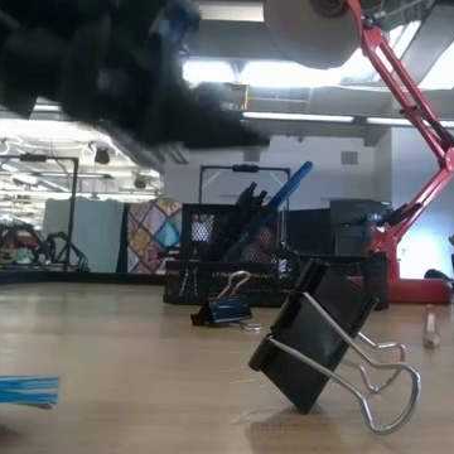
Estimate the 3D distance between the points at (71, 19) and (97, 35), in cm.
13.5
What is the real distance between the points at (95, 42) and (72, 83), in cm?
2.6
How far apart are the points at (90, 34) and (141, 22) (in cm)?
7.7
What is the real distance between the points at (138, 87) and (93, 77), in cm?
4.3
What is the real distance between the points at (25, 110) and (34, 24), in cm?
6.8
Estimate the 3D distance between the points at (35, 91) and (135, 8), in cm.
10.5
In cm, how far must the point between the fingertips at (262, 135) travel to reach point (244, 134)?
2.2
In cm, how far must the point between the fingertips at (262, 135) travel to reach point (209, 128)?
4.0
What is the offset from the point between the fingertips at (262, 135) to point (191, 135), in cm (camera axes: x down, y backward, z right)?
0.4, 2.0, -4.8
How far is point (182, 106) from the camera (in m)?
0.279
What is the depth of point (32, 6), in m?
0.328
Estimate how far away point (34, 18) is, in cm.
31.9
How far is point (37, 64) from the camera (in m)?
0.301
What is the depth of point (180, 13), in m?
0.302
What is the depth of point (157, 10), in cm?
28.1
